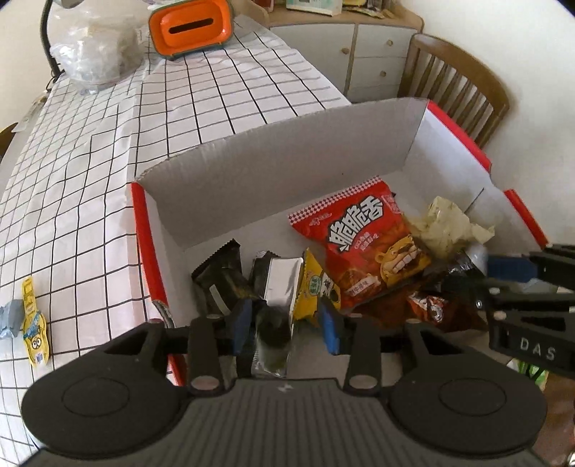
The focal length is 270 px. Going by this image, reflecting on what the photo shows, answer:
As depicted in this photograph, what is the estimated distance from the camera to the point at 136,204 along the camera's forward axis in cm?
15.9

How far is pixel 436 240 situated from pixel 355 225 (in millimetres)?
75

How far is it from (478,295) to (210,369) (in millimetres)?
152

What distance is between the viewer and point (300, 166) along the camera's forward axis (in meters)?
0.23

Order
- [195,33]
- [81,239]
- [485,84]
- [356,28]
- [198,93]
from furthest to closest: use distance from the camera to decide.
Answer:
1. [356,28]
2. [485,84]
3. [195,33]
4. [198,93]
5. [81,239]

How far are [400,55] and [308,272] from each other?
38.50 inches

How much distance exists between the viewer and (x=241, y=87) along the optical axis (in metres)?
0.41

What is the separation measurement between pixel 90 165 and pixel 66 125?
0.22 meters

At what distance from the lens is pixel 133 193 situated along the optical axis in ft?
0.53

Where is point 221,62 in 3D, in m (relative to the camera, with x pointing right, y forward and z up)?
(-0.134, 0.466, 0.371)

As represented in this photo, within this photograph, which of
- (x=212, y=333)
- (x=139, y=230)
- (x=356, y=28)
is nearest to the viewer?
(x=212, y=333)

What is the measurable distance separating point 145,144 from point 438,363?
41.4 centimetres

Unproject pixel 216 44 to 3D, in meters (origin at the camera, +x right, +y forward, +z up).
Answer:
(-0.158, 0.489, 0.453)

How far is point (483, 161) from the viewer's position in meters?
0.18

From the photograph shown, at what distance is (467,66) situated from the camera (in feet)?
1.86

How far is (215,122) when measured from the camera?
360mm

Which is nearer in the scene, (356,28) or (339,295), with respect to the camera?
(339,295)

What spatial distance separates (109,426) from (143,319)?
21.6cm

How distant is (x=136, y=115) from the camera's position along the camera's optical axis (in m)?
0.37

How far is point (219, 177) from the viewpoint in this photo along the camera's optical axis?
0.20 meters

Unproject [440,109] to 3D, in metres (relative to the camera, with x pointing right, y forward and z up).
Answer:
(0.153, 0.211, 0.128)

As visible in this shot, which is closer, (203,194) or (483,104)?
(203,194)

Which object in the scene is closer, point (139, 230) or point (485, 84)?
point (139, 230)
